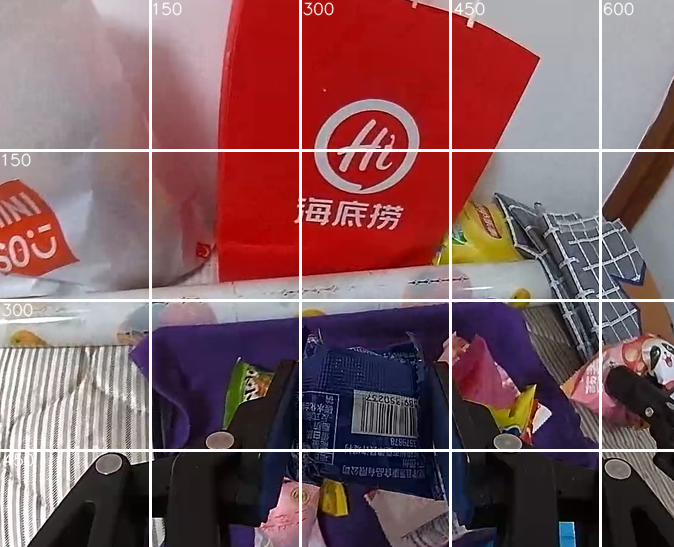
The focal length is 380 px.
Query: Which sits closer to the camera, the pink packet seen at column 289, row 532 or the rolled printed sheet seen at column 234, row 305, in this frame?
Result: The pink packet
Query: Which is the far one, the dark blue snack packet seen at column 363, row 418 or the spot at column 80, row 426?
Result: The spot at column 80, row 426
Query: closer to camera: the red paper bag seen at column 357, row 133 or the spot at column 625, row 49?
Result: The red paper bag seen at column 357, row 133
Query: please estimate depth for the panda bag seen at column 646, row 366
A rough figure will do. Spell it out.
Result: Sixteen centimetres
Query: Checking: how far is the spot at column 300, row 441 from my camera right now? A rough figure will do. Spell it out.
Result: Nine centimetres
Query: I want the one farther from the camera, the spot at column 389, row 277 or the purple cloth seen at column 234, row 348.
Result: The spot at column 389, row 277
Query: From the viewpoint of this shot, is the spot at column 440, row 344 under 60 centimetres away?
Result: Yes
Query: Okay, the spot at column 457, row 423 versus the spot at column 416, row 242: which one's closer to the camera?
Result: The spot at column 457, row 423
